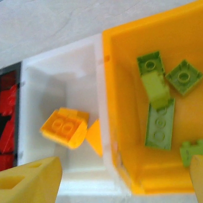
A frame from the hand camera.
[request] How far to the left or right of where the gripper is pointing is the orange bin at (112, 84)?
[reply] Left 1.2 cm
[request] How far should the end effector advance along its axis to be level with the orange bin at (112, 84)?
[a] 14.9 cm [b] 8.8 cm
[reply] [b]
